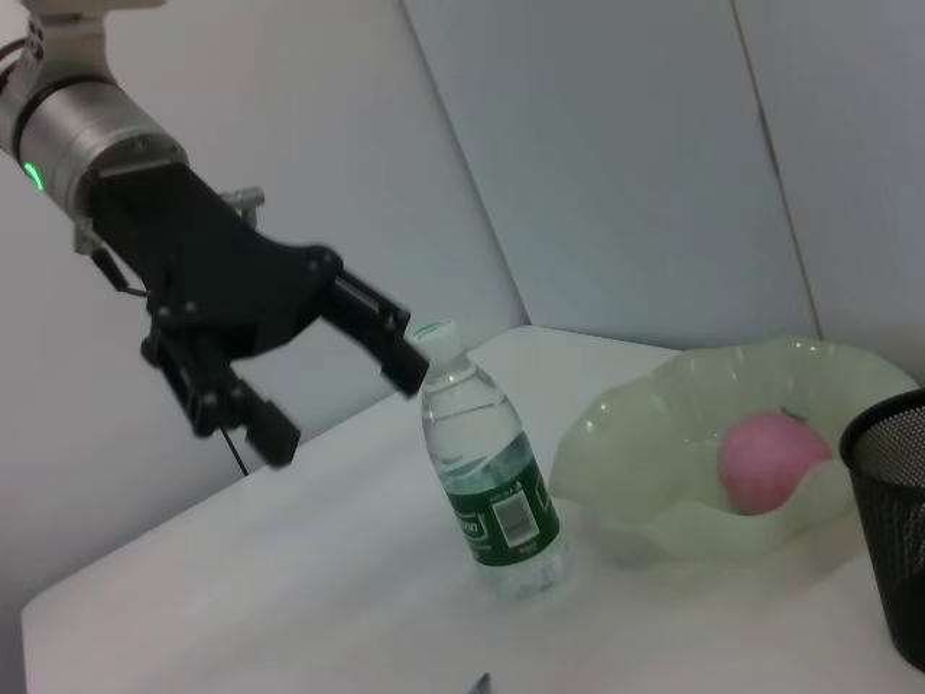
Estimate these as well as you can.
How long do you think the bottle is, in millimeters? 179
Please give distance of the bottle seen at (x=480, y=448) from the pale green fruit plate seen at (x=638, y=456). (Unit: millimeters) 148
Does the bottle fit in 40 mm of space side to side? nope
